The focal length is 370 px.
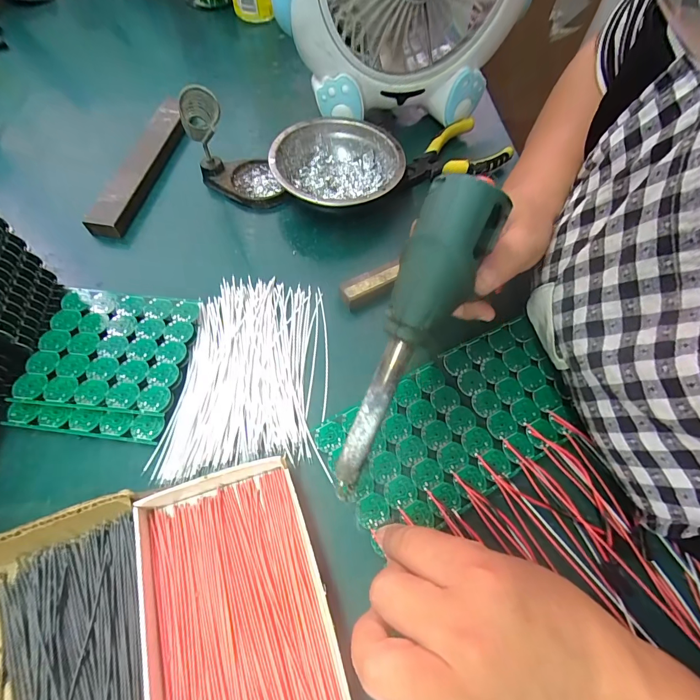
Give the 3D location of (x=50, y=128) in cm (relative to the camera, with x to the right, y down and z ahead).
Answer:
(-60.1, -44.6, 74.2)

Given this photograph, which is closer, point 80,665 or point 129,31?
point 80,665

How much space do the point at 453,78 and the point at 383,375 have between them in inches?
14.03

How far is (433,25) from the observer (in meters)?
0.348

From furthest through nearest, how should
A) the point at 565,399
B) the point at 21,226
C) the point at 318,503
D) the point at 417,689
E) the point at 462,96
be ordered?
1. the point at 21,226
2. the point at 462,96
3. the point at 565,399
4. the point at 318,503
5. the point at 417,689

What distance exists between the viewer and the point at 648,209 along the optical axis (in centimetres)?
18.7

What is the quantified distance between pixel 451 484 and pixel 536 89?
0.826m

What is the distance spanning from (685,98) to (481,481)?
0.233m

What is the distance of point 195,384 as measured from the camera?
27.9 cm

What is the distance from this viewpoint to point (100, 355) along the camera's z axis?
0.274 m

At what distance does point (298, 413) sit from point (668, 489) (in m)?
0.215

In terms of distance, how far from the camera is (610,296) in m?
0.203

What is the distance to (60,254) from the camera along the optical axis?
1057mm

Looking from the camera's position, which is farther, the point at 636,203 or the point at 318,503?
the point at 318,503

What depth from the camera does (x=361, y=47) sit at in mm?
374

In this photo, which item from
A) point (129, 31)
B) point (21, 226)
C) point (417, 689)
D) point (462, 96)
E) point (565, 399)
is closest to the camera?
point (417, 689)

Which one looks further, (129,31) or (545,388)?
(129,31)

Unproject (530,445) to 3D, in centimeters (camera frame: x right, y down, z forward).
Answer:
(12.8, 6.7, 26.1)

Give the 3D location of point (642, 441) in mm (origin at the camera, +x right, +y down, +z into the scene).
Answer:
(151, 48, 191)

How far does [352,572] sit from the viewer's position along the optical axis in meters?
0.234

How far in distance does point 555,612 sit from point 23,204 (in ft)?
4.144

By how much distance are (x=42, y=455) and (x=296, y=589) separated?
0.195 meters

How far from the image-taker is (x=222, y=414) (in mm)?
267
